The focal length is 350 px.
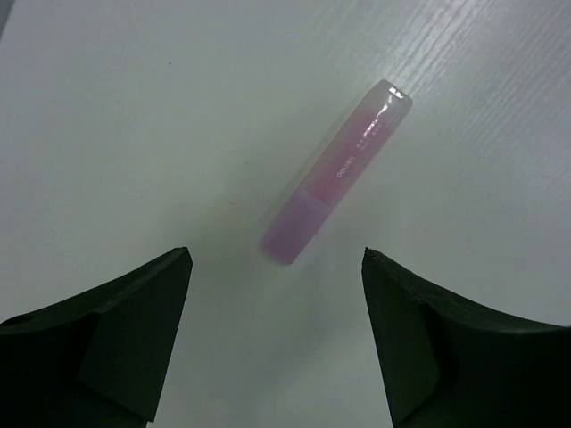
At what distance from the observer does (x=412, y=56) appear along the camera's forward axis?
0.19m

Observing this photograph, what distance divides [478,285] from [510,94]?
0.11 m

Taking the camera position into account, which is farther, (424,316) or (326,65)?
(326,65)

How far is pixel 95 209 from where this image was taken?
0.24 m

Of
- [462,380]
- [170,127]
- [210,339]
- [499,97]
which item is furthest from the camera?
[210,339]

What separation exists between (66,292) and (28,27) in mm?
180

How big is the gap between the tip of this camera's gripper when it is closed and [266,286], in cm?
8.9

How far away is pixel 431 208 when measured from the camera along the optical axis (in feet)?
0.67

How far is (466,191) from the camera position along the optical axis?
0.20 metres

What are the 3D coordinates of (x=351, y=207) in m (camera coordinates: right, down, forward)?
(0.038, -0.004, 0.212)

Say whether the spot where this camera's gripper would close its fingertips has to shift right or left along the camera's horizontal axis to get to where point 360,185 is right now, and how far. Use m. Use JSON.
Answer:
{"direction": "right", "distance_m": 0.049}

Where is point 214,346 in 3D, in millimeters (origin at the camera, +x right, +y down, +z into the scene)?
(-53, 95, 250)

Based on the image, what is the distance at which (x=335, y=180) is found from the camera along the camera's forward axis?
0.643 feet

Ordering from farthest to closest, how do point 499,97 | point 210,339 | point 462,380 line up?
point 210,339, point 499,97, point 462,380

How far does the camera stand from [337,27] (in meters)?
0.19

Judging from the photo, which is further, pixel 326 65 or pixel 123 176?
pixel 123 176

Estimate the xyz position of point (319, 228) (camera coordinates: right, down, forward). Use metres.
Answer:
(0.019, 0.009, 0.213)

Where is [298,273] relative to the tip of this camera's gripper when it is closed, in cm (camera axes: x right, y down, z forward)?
(1.3, 2.0, 7.7)

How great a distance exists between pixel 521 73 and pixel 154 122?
0.21m

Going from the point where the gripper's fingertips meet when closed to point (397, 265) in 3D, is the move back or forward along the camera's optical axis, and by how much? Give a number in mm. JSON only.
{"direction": "back", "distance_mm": 27}

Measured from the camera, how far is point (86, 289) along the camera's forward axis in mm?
255

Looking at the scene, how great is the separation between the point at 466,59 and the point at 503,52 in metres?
0.02

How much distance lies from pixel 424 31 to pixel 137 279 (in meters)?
0.18

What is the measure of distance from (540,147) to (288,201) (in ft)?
0.47

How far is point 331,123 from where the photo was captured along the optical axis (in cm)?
20.2

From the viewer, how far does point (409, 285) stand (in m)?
0.10

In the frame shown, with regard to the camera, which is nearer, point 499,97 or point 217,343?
point 499,97
